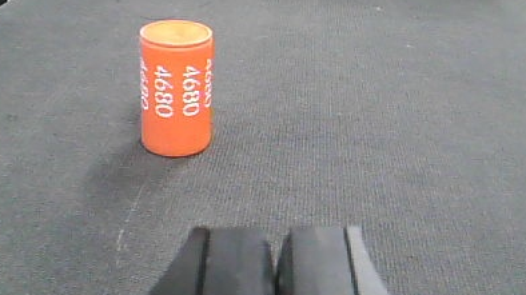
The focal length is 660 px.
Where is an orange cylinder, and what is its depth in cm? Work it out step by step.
Location: (178, 88)
Endpoints: (177, 20), (177, 156)
Apparent span = 156 - 20 = 136 px
True span ~ 8.8 cm
Distance from the camera = focal length * true span / apparent span = 660 * 8.8 / 136 = 42.7 cm
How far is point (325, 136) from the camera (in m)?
0.471
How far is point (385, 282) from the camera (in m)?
0.345
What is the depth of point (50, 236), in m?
0.347
